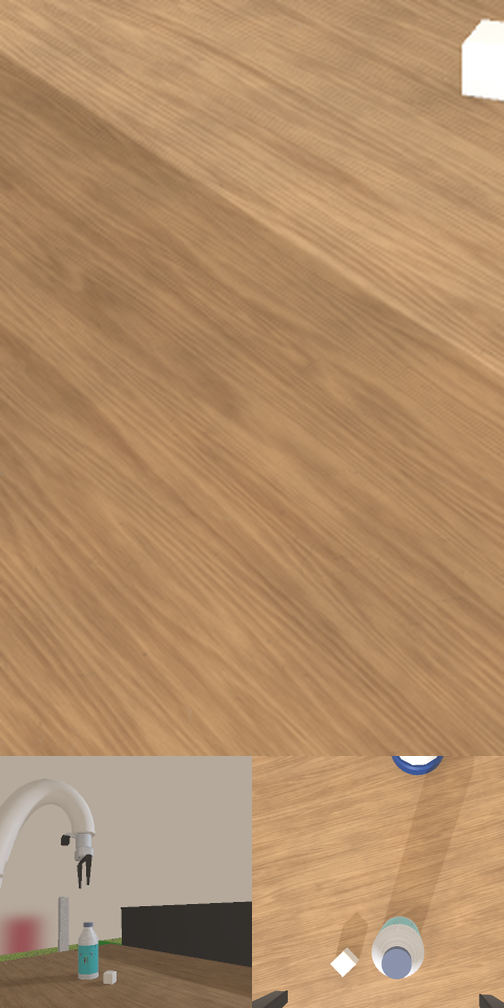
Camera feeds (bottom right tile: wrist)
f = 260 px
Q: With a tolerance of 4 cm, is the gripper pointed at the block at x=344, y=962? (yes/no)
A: No
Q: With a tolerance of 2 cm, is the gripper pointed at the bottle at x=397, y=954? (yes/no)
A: Yes
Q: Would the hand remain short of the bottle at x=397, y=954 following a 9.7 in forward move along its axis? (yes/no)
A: No
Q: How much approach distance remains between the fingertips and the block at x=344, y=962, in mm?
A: Still 252 mm.
